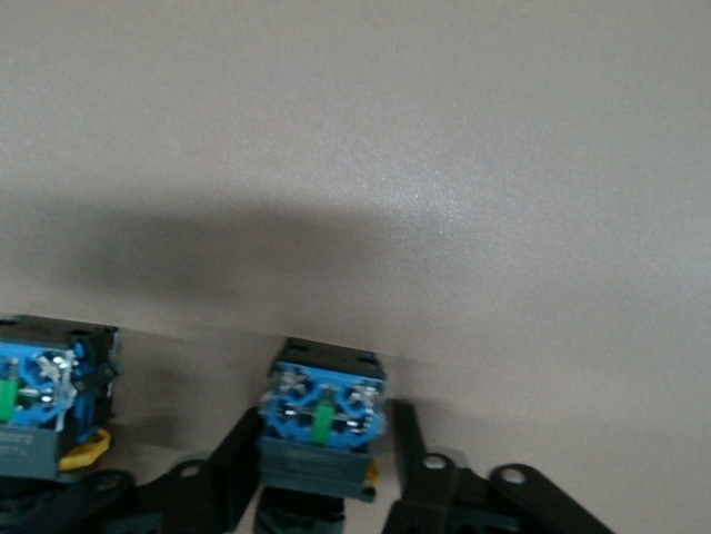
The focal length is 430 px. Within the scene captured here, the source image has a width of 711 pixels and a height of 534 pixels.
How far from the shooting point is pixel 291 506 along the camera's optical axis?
12.8 centimetres

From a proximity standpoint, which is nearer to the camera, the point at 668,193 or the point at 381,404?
the point at 381,404

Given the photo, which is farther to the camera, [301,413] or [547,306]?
[547,306]

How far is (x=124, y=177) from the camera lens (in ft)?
0.46

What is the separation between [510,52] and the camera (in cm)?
14.3

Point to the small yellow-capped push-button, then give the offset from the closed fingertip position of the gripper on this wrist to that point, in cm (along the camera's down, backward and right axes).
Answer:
(321, 428), offset (-1.3, 3.8, 0.0)

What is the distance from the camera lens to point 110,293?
143mm

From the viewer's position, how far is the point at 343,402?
127 millimetres

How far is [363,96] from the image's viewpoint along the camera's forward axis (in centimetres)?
14.1

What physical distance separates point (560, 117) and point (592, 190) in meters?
0.03

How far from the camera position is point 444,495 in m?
0.10

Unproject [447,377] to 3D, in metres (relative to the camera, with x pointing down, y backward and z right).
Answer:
(0.039, -0.154, 0.032)

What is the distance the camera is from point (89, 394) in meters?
0.13

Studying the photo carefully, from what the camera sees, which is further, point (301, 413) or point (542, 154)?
point (542, 154)

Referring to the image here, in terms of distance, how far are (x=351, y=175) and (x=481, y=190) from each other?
45 mm

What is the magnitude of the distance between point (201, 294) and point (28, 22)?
98 millimetres

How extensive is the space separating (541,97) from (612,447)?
0.433 feet

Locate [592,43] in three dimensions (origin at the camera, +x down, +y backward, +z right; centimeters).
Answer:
(-7.6, -14.4, 8.0)
